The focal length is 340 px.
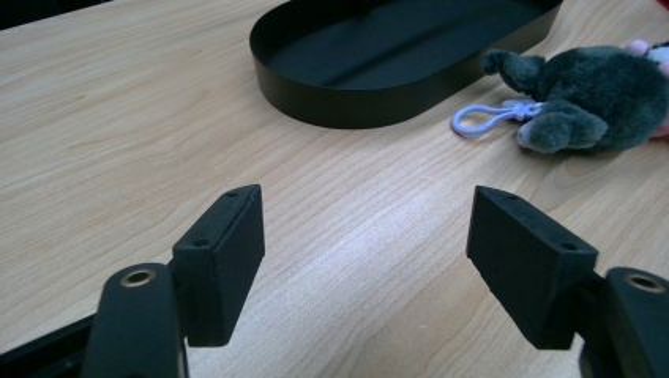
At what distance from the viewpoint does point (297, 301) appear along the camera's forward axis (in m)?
0.15

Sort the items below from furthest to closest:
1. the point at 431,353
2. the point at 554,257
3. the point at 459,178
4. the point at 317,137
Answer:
the point at 317,137
the point at 459,178
the point at 431,353
the point at 554,257

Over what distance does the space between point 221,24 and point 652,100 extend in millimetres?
328

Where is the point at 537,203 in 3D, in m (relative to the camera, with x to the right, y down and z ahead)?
(0.108, 0.008, 0.183)

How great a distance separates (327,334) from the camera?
5.60 inches

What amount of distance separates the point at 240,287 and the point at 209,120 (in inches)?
7.06

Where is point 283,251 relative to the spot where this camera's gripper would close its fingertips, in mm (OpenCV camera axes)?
(-35, 23, 55)

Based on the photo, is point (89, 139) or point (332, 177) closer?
point (332, 177)

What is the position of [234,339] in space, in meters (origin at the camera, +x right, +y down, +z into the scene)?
(-0.042, 0.062, 0.142)

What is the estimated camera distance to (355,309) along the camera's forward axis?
149 mm

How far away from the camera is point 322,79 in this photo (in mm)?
258

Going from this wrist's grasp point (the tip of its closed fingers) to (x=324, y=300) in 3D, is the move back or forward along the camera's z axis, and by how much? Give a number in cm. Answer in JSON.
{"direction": "forward", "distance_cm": 3.8}

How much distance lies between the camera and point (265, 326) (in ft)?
0.47

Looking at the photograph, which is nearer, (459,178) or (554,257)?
(554,257)

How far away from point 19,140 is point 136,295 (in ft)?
0.80

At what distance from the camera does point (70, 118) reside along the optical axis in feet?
0.78

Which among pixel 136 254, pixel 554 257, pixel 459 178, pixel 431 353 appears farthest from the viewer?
pixel 459 178

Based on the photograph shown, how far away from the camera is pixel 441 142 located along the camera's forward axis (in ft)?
0.71

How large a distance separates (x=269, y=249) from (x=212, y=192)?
0.05 metres

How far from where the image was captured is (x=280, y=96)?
0.745 ft

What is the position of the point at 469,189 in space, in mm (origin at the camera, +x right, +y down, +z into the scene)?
(75, 0, 190)

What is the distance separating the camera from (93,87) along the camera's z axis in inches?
10.27

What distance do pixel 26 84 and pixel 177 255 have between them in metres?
0.30

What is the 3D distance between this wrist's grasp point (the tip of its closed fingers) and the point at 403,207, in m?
0.07

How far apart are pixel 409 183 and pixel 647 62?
5.47 inches

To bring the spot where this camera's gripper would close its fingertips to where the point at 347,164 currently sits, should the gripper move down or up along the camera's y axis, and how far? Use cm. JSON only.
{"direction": "up", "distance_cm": 2.2}

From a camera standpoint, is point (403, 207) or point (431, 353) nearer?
point (431, 353)
